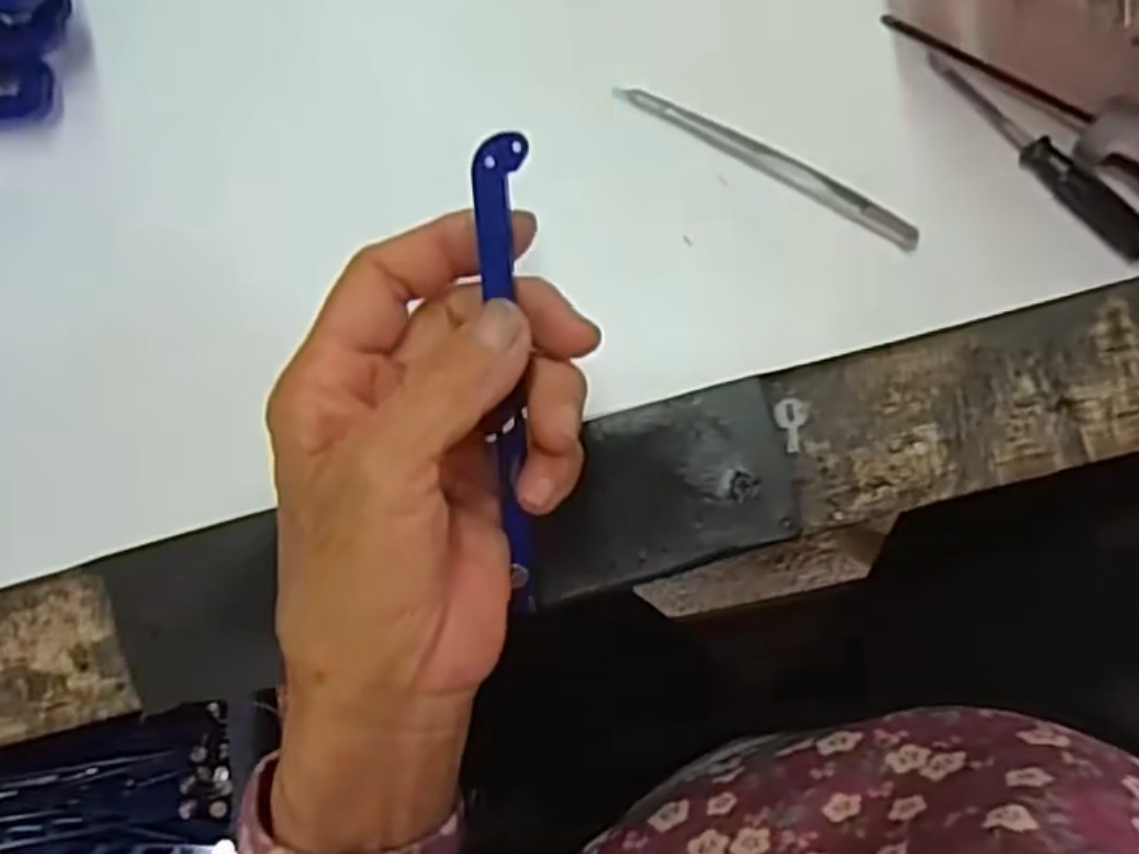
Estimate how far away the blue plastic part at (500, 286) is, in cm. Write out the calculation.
Edges: (513, 133), (516, 602)
Actual size parallel to the image plane ≈ 12.1 cm
Size in pixels = √((516 − 513)² + (602 − 133)²) = 469 px
Focal length ≈ 930 px
Distance = focal length × actual size ÷ size in pixels = 930 × 12.1 ÷ 469 = 24.0 cm
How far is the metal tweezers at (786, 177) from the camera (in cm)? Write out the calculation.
Edges: (629, 88), (919, 242)
Actual size parallel to the image plane ≈ 10.7 cm
Size in pixels = √((919 − 629)² + (242 − 88)²) = 328 px
Distance = focal length × actual size ÷ size in pixels = 930 × 10.7 ÷ 328 = 30.3 cm
